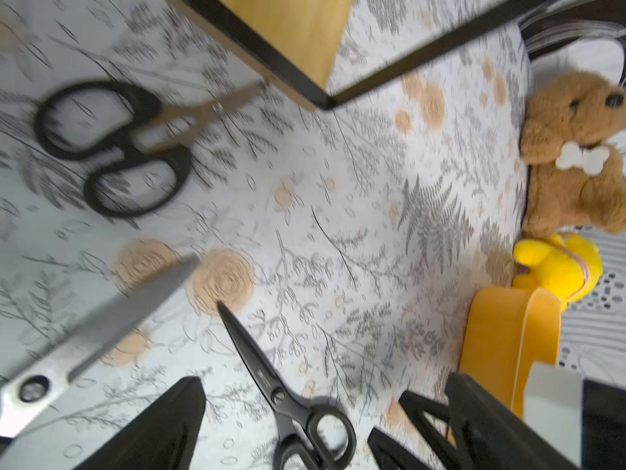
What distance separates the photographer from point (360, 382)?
0.786 ft

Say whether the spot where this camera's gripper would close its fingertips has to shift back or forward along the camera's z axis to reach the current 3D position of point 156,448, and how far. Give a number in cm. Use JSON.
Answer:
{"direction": "back", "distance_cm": 2.1}

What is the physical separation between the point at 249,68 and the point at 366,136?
0.107 meters

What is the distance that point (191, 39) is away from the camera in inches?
5.79

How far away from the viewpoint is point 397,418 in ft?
0.904

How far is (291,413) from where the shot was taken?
7.61 inches

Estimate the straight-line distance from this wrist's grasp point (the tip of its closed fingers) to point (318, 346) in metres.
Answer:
0.119

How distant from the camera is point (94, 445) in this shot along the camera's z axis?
13.3 centimetres

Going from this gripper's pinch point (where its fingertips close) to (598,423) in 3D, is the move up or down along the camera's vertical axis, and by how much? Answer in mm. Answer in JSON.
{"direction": "down", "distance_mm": 21}

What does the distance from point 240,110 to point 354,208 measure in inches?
4.40

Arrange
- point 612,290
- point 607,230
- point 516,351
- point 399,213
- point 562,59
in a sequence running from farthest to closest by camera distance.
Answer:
point 612,290, point 562,59, point 607,230, point 516,351, point 399,213

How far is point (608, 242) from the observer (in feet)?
2.069

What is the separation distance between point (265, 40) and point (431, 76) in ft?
0.655

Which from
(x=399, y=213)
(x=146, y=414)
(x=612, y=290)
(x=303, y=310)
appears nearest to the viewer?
(x=146, y=414)

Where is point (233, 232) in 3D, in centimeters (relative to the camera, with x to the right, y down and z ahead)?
(-4.9, -0.1, 16.6)

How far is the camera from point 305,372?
0.670ft

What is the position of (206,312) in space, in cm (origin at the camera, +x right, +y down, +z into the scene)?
(-6.3, 4.3, 16.0)

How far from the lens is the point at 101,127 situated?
0.128 m

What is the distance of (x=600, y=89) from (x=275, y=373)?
516mm

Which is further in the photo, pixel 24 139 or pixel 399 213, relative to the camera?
pixel 399 213

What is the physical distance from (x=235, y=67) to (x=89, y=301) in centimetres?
14.2

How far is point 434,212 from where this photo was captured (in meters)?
0.292

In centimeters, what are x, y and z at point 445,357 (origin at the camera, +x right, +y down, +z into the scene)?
(16.6, 14.3, 32.5)

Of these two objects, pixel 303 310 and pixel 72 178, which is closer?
pixel 72 178

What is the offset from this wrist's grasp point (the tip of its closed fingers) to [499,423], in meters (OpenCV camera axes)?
(0.045, -0.006, -0.029)

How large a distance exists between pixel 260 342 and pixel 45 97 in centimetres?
15.9

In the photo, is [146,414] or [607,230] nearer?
[146,414]
